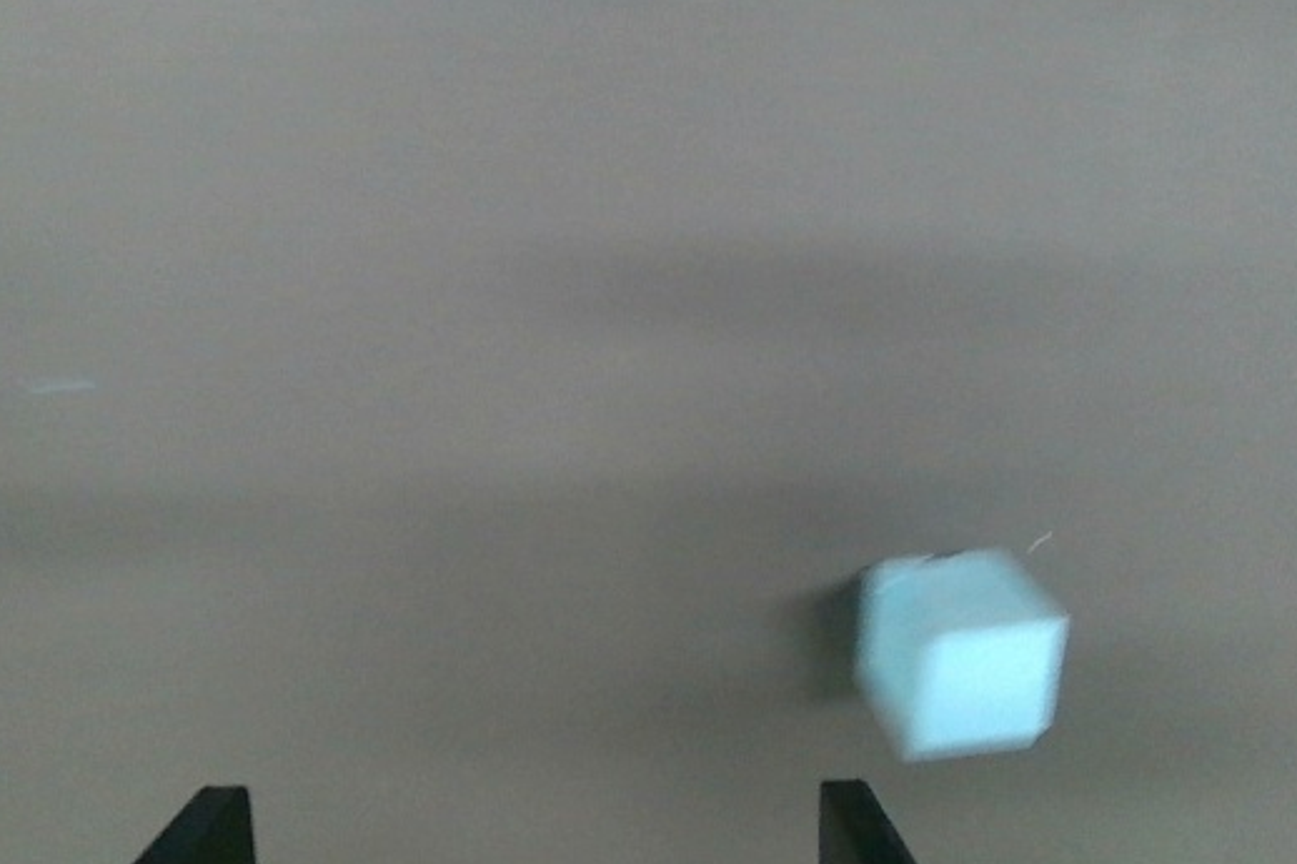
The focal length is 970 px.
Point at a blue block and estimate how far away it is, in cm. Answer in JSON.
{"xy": [962, 642], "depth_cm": 38.6}
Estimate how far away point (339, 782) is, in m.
0.449
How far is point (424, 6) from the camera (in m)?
0.329
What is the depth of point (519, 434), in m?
0.393
